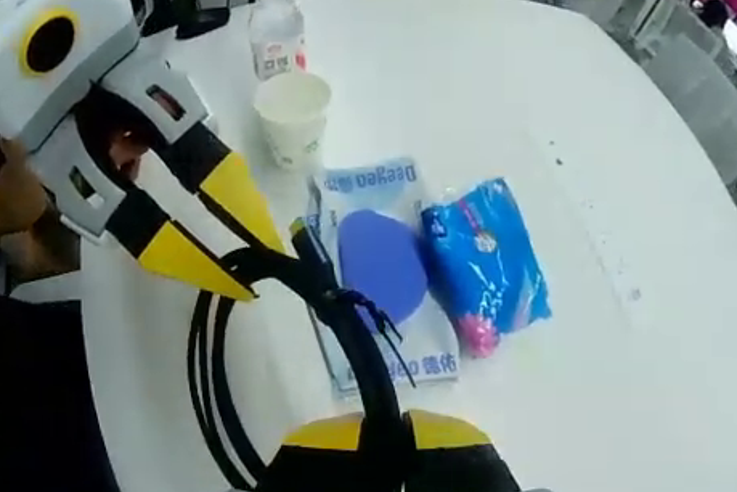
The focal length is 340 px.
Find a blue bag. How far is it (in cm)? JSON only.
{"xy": [487, 264], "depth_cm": 26.2}
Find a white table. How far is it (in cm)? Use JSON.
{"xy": [639, 192], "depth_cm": 40.3}
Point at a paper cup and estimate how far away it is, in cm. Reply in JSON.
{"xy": [294, 114], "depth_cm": 26.0}
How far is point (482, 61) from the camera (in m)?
0.457
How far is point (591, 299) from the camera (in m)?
0.323
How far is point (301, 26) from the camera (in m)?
0.258
